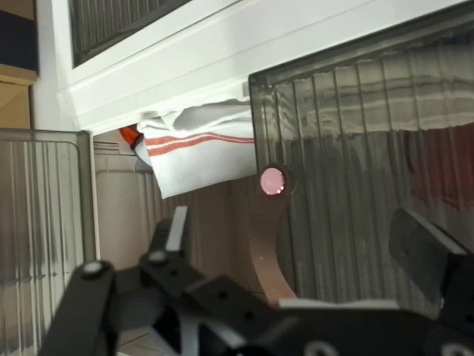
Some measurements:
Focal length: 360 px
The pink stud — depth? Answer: 0.198 m
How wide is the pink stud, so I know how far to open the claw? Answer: 0.013 m
